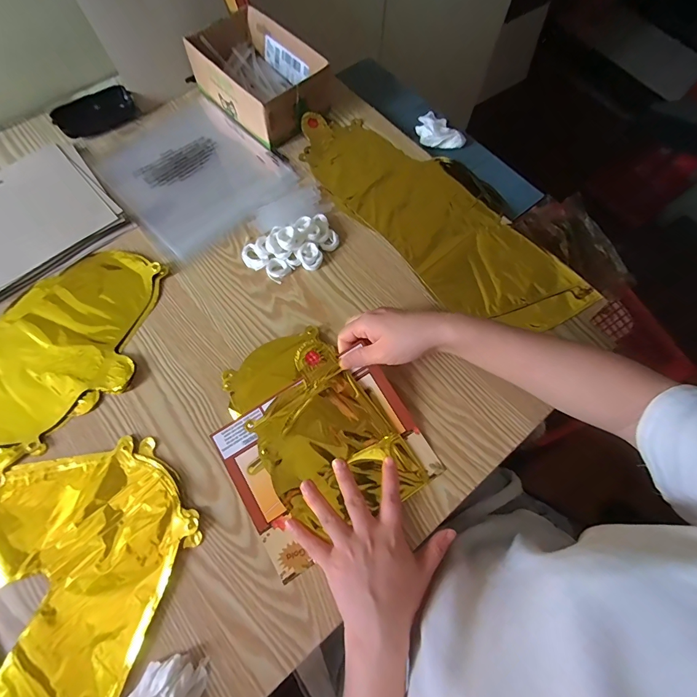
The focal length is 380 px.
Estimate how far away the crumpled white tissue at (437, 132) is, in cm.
58.0
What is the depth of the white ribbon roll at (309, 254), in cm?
47.4
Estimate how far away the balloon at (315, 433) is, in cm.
39.7
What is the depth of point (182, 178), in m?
0.53
